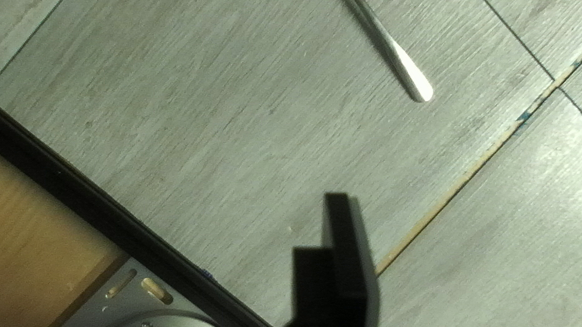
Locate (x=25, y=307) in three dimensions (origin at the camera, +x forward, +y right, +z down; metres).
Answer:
(0.475, -0.202, 0.109)

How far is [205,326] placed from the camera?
0.483 meters

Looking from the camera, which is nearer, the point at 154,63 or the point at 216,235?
the point at 154,63

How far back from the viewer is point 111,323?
1.611 ft

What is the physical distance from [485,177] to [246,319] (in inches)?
8.75

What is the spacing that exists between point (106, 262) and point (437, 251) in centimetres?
26.4

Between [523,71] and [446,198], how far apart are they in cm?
11.3

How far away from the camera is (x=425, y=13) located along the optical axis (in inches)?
18.95

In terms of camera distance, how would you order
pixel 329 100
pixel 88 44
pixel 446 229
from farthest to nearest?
pixel 446 229
pixel 329 100
pixel 88 44

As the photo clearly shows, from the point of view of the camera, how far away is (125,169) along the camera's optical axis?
467mm

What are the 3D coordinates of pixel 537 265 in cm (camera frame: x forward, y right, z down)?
(53.8, 20.9, 8.7)

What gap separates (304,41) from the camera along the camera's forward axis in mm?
471

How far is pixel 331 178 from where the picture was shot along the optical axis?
49.4 centimetres

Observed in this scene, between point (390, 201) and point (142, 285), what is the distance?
0.204m

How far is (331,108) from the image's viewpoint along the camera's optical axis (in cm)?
48.4

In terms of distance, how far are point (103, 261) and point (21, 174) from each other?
8.6cm

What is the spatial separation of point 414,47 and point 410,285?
0.190 meters

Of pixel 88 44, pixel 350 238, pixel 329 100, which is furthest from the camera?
pixel 329 100

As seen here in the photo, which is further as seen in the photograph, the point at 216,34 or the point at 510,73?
the point at 510,73

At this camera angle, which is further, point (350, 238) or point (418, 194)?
point (418, 194)

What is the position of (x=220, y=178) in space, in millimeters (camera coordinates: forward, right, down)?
(480, -53, 11)

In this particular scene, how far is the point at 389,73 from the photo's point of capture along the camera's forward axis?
1.594 feet

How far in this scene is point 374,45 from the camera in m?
0.480
